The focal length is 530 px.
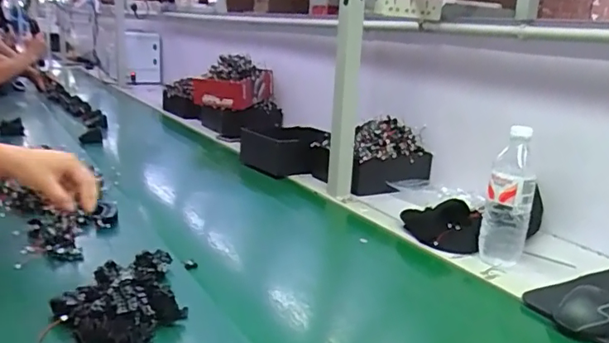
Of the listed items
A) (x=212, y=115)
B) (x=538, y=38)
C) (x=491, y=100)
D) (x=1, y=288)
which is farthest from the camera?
(x=212, y=115)

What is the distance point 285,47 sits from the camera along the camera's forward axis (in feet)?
6.76

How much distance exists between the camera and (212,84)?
1756 mm

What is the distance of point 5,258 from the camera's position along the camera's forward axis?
78.1 centimetres

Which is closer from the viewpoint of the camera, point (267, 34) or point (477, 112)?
point (477, 112)

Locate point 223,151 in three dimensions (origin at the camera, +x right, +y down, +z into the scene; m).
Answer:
(-0.246, -0.062, 1.624)

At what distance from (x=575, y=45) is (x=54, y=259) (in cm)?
102.8

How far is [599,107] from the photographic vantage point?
1.09 meters

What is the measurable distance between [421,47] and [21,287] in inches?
39.70

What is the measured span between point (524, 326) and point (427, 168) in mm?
606

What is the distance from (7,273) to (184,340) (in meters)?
0.34

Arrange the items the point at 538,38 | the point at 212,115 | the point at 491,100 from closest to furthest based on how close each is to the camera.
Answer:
1. the point at 538,38
2. the point at 491,100
3. the point at 212,115

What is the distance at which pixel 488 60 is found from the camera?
47.45 inches

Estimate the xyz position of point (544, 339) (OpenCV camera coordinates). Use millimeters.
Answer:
(327, 229, 726)

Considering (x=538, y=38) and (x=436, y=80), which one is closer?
(x=538, y=38)

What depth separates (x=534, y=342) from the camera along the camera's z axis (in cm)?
73.3

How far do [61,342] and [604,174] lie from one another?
1.05 meters

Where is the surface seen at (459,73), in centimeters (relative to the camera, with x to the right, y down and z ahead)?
(37.0, -23.4, 126.9)

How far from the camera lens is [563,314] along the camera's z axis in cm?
69.1

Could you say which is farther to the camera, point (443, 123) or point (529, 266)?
point (443, 123)

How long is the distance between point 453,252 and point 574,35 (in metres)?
0.51

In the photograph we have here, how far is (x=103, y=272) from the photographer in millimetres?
697

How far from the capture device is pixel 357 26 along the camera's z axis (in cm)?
114.9
